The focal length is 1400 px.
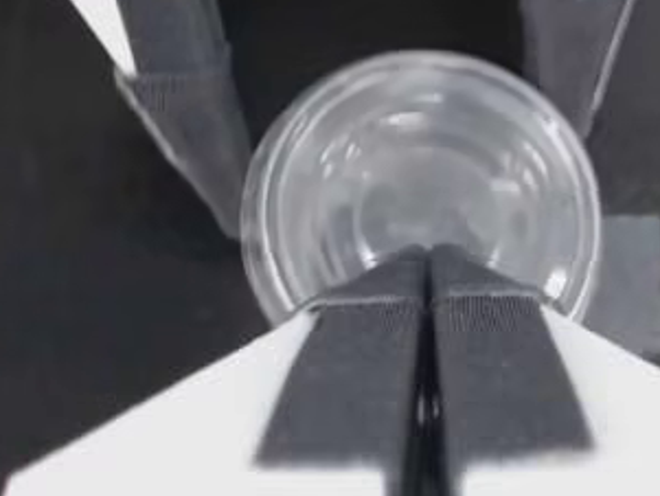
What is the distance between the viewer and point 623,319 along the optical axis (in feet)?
0.649

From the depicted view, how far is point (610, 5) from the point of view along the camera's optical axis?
15.6 centimetres

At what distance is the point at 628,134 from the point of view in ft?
0.666

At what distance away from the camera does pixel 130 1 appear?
152 millimetres

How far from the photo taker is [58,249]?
19.6 centimetres

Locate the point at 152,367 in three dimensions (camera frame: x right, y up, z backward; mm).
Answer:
(-24, -16, -193)

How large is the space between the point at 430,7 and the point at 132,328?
63 mm

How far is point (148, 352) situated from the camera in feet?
0.635

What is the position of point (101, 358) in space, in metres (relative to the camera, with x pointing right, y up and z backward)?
(-0.031, -0.015, -0.193)

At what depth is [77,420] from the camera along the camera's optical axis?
0.191 metres

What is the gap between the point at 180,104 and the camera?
162 millimetres

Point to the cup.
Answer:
[417,189]
